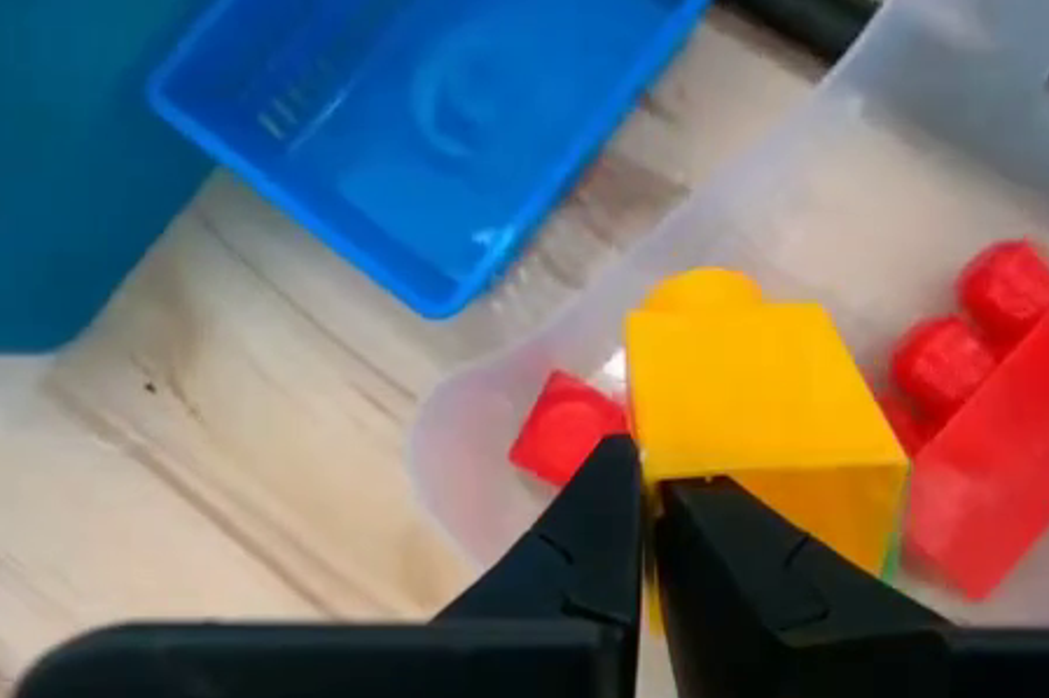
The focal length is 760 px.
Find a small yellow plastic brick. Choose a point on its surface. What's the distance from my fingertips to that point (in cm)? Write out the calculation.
Where the fingertips would meet: pixel (648, 468), depth ~ 10.9 cm
Small yellow plastic brick: pixel (765, 412), depth ~ 9.9 cm
Ahead = object depth - fingertip depth = 9.9 - 10.9 = -1.0 cm
Right of the fingertips ~ 1.4 cm
Down from the fingertips ~ -0.9 cm
Straight-line distance = sqrt(ahead**2 + right**2 + down**2) = sqrt((-1.0)**2 + 1.4**2 + (-0.9)**2) = 1.9 cm
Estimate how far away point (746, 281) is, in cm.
12.6
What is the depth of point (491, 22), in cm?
26.6
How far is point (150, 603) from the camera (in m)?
0.241
